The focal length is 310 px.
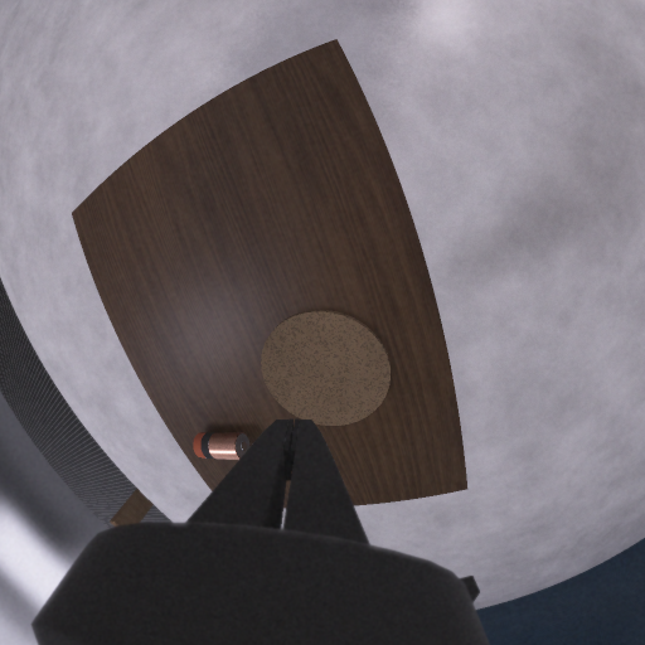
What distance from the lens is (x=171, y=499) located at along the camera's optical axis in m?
0.364

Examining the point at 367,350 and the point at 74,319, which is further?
the point at 74,319

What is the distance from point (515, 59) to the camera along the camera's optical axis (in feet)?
0.393

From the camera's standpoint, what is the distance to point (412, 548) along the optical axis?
0.297 metres

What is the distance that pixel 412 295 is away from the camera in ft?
0.635

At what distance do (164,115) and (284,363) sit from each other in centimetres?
21.5

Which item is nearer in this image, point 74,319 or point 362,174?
point 362,174

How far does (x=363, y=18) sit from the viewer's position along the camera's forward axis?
5.13 inches

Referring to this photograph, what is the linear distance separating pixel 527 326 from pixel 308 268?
0.157m

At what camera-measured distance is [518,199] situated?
0.156 m

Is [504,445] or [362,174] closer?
[362,174]

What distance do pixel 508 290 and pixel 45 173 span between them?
1.487 feet

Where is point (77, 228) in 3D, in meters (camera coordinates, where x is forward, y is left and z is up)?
(0.231, 0.244, 0.092)

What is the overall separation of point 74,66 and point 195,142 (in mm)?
216

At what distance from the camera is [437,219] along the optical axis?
173 millimetres

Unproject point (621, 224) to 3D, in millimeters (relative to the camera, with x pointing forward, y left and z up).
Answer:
(140, -213, 67)

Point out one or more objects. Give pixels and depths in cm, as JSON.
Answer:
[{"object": "coaster", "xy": [325, 367], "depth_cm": 22.1}, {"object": "battery", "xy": [221, 445], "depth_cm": 25.2}]

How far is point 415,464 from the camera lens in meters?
0.244
